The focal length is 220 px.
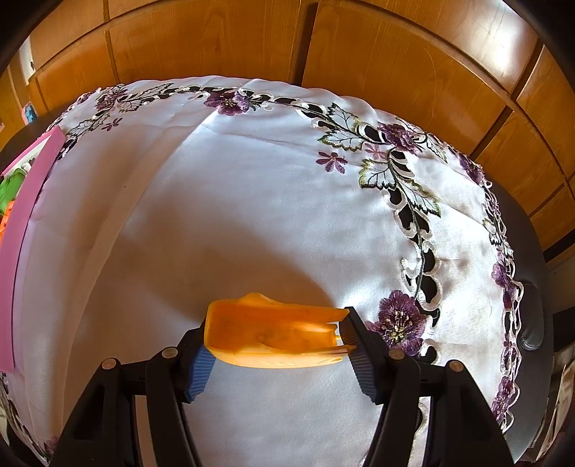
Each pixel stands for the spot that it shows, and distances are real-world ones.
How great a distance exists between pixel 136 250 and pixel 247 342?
0.332 feet

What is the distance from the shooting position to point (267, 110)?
20.9 cm

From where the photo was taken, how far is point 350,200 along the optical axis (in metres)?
0.169

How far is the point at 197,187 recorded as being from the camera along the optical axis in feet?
0.503

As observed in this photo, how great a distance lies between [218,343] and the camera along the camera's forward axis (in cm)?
8.0

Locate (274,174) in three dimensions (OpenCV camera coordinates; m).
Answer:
(-0.007, -0.061, 0.169)

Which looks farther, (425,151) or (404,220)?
(425,151)

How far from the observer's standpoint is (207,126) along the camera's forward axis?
184 millimetres

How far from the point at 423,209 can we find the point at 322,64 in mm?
276

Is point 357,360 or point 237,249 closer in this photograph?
point 357,360

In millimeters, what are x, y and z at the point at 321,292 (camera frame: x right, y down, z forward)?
(24, 26, 134)

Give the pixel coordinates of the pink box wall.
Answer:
[21,230]

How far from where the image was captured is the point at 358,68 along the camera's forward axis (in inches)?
9.66

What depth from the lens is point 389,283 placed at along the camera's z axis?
14.2cm

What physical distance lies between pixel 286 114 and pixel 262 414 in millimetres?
264

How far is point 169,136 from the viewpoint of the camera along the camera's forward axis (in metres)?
0.174

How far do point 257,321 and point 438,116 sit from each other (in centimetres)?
44.0

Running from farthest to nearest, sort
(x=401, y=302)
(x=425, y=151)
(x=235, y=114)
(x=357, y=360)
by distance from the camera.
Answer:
(x=425, y=151), (x=235, y=114), (x=401, y=302), (x=357, y=360)

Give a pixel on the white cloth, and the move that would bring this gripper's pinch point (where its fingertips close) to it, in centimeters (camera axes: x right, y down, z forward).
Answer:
(234, 215), offset (-3.4, -6.1, 1.9)
